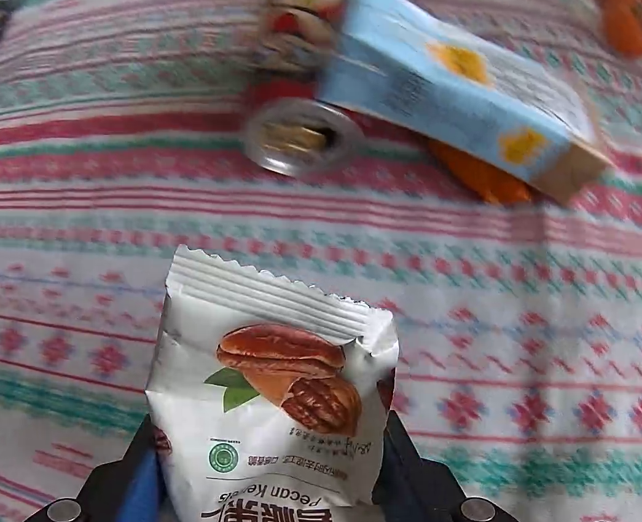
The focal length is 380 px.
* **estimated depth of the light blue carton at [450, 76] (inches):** 5.7
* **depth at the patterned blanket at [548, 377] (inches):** 6.1
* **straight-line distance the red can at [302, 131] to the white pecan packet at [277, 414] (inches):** 4.8
